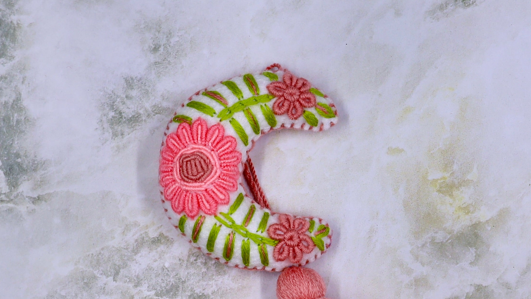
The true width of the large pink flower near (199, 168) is 3 centimeters.
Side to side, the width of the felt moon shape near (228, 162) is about 7 centimeters.
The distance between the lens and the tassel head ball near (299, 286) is 35 centimeters.
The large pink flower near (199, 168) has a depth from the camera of 34 centimeters.
